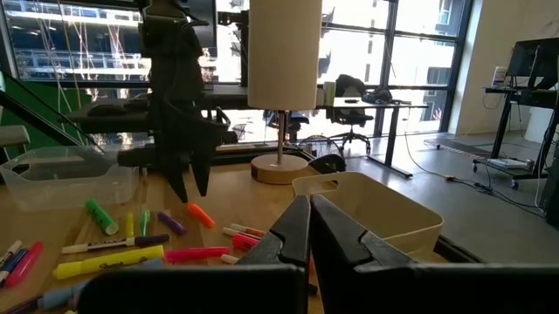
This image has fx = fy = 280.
[request] In a list sorted by decreasing x-coordinate, would an object exactly at the image centre come after or before the blue marker at (12, 262)?
[reply] Before
[request] If a sideways scanning beam hits the purple highlighter at (169, 221) after the blue marker at (12, 262), is it travelling toward the right or left?
[reply] Right
[request] In a horizontally flipped print of this photo, which half, right or left, should you tell a friend to check for the purple highlighter at (169, 221)?
[reply] Right
[request] If this photo were printed across a two-page spread, which page would the green marker at (109, 227) be on, right or left?
[reply] Left
